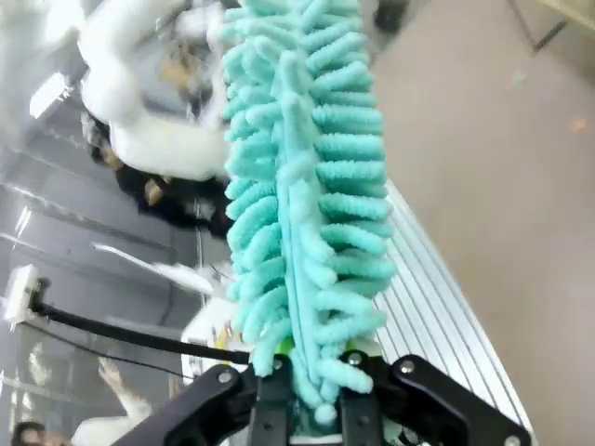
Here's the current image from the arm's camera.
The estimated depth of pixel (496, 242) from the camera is 46.2 cm.
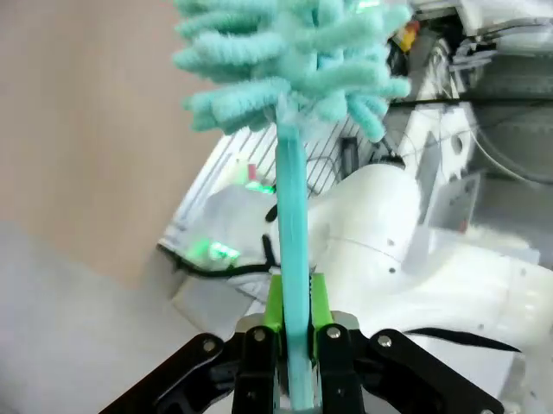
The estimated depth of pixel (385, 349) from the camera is 9.3 cm.
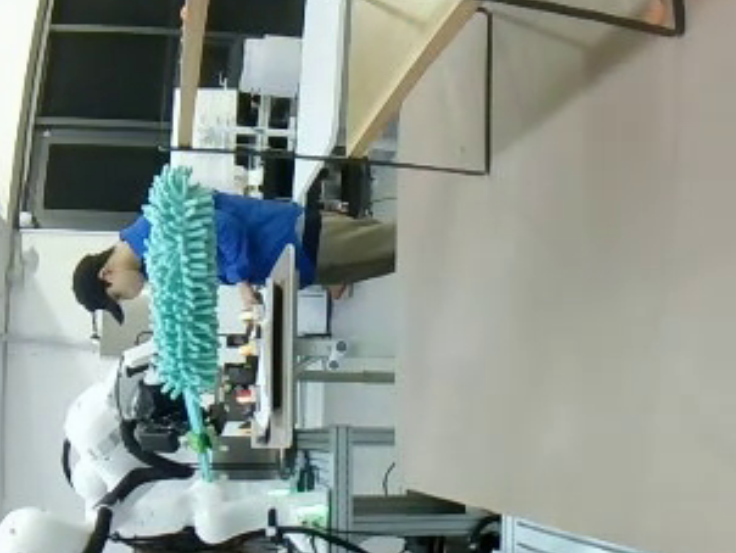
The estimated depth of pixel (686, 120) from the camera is 58.5 cm.
